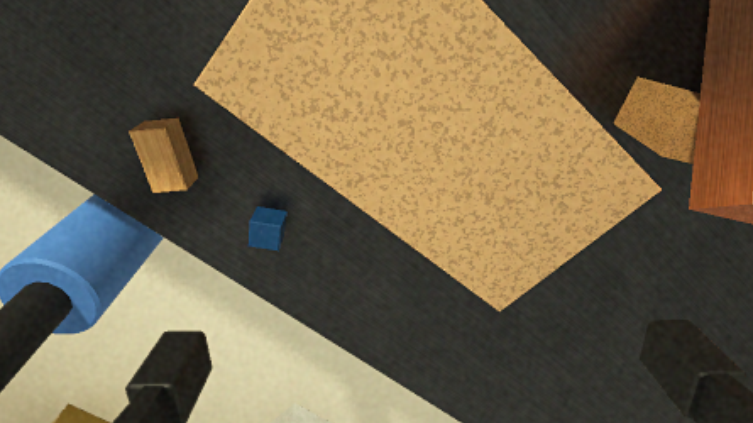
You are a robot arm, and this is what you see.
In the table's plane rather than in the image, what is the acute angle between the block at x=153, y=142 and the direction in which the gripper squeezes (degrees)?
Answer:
85
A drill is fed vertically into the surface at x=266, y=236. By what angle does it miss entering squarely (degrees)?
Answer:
0
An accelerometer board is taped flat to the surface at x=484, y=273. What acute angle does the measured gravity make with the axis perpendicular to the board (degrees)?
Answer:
0
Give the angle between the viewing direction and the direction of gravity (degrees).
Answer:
30
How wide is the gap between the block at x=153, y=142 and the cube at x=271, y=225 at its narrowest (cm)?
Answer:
5.2
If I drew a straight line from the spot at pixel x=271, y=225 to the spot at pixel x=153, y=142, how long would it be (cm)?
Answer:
10.5
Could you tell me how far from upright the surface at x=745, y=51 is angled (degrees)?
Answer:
0
